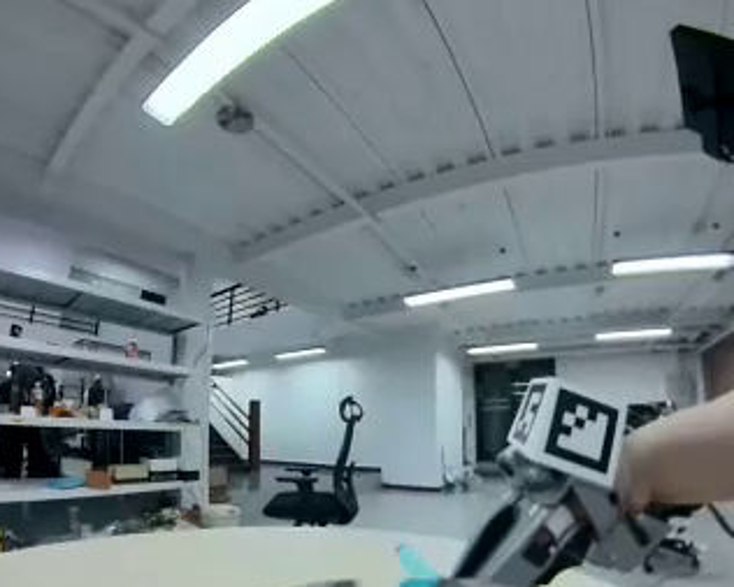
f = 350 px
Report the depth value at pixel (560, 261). 3.74 meters.
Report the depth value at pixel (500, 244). 3.58 meters.
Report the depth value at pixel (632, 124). 2.00 meters.
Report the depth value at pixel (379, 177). 2.80 meters.
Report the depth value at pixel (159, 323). 2.71 meters.
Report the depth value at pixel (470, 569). 0.22 meters.
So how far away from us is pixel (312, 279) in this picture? 4.44 meters.
